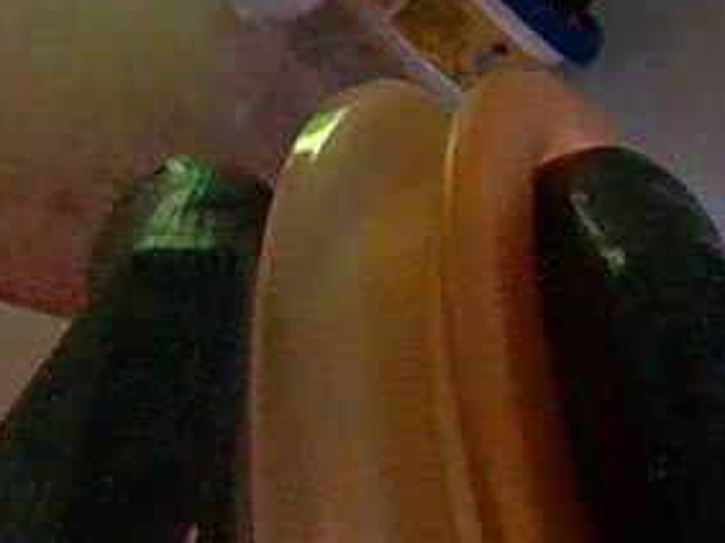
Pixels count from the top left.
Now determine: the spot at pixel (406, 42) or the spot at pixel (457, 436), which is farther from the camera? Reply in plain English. It's the spot at pixel (406, 42).
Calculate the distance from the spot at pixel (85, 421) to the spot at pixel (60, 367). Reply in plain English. I get 0.6 cm.
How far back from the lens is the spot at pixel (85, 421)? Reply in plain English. Close to 6.4 cm.
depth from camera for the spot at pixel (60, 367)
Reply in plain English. Estimated at 6.9 cm.
